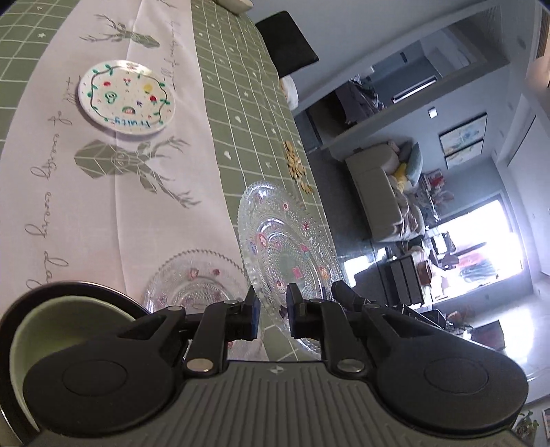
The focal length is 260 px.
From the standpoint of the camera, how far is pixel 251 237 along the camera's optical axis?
167 millimetres

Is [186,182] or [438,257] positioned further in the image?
[438,257]

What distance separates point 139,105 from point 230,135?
168mm

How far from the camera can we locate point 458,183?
3.908 metres

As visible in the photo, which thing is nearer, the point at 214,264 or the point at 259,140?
the point at 214,264

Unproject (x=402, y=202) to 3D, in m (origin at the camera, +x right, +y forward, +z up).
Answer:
(1.346, 2.495, 0.289)

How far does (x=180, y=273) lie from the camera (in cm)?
25.8

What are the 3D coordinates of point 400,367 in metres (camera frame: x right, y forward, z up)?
(0.033, 0.054, -0.036)

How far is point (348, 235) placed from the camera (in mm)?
2361

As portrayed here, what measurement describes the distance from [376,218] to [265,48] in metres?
2.123

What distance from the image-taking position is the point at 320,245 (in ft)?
0.732

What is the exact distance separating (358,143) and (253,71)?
216.9cm

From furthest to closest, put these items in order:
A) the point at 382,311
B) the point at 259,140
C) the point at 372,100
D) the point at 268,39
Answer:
1. the point at 372,100
2. the point at 268,39
3. the point at 259,140
4. the point at 382,311

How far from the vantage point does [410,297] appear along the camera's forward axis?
2.561 metres

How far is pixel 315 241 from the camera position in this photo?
0.722ft

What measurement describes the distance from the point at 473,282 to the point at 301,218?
531.4 centimetres

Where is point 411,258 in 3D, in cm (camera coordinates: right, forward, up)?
(152.6, 260.3, -32.2)

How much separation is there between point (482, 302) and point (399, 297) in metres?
2.621

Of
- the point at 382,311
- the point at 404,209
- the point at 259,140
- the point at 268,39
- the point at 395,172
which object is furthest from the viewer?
the point at 395,172

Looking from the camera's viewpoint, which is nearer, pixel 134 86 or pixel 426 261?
pixel 134 86

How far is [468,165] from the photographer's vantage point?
369.0 cm

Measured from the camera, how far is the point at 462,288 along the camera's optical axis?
3.914 metres

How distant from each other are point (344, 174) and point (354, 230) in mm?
713
